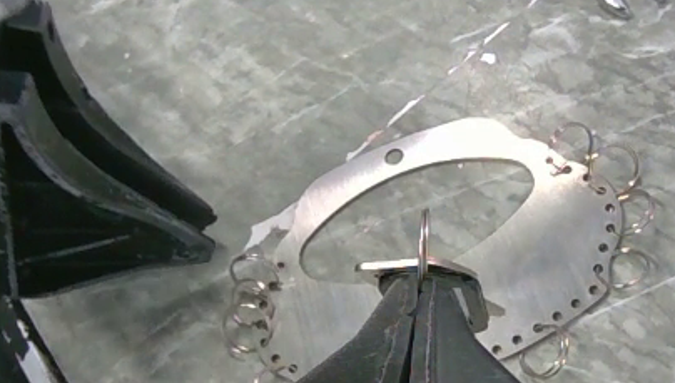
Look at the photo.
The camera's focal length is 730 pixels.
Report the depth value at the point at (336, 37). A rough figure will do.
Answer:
around 395 mm
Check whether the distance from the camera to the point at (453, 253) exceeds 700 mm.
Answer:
no
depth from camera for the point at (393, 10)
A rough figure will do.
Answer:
around 390 mm
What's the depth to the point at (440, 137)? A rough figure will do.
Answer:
around 349 mm
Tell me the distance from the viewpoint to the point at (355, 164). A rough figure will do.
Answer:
around 358 mm
